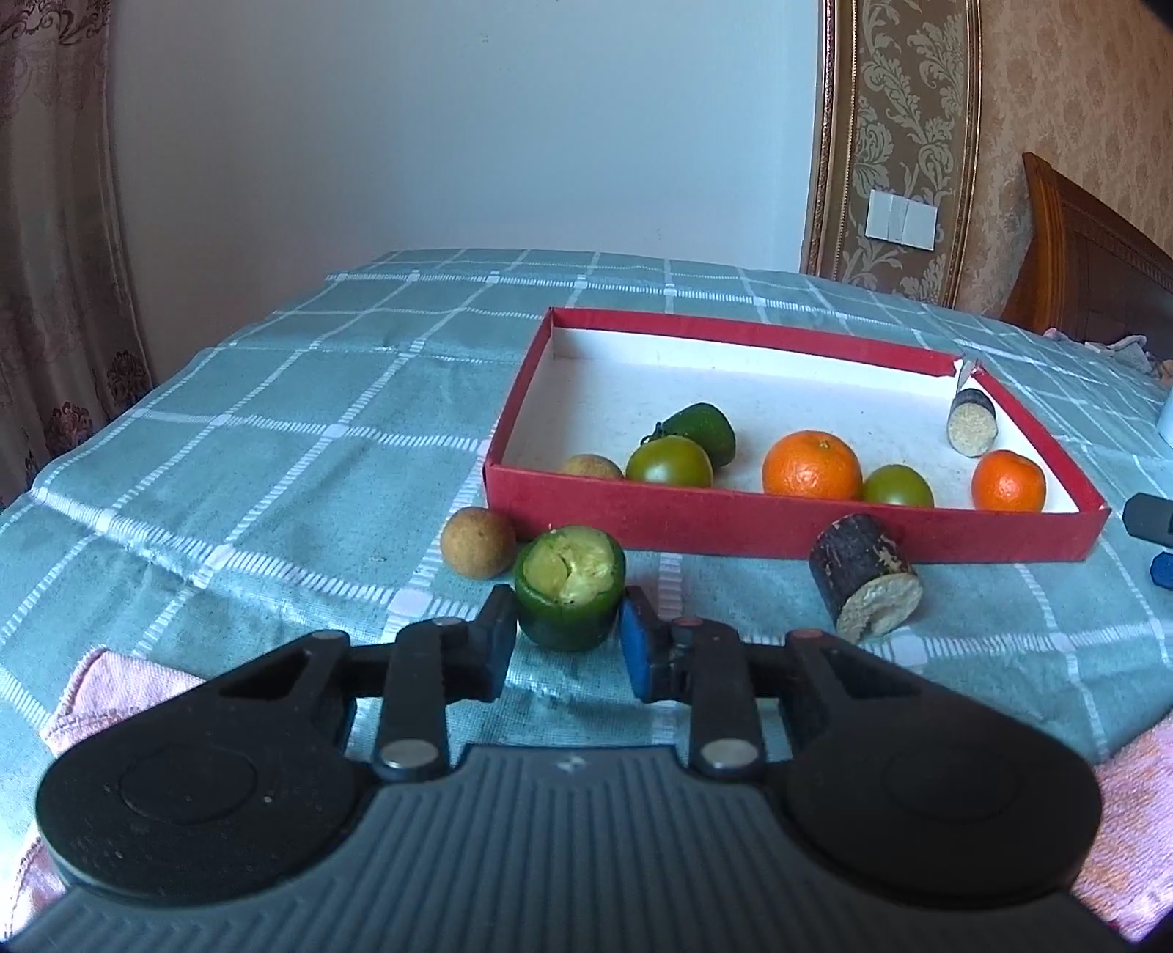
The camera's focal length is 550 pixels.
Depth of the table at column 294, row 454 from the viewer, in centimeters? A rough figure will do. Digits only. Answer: 26
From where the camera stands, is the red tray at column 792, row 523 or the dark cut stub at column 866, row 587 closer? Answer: dark cut stub
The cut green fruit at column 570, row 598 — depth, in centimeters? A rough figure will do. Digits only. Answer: 14
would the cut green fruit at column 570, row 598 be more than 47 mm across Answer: Nope
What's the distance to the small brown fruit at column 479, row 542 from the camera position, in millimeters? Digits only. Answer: 185
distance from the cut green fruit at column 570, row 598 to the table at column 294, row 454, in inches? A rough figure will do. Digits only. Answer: 8
